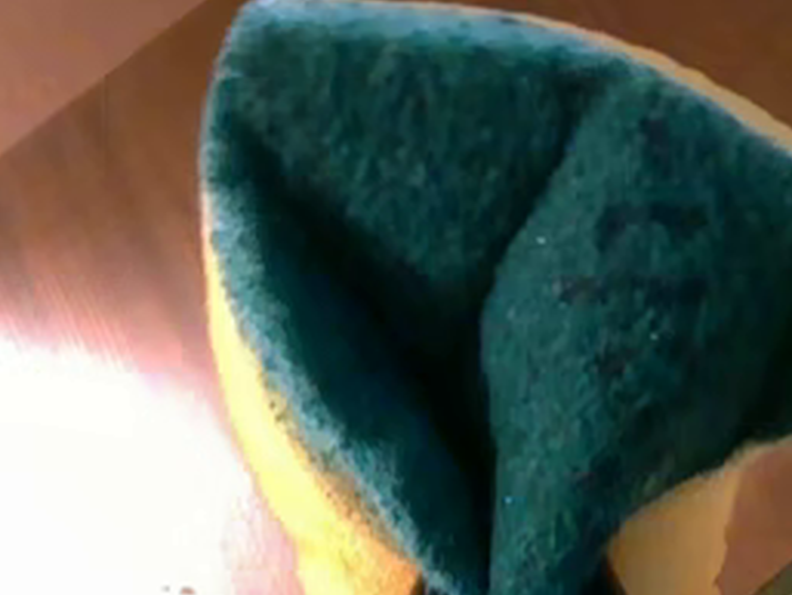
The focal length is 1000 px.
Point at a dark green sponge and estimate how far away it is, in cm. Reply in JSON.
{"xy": [565, 294], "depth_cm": 8.5}
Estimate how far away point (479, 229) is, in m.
0.088
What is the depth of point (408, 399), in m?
0.088
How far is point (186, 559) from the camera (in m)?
0.474
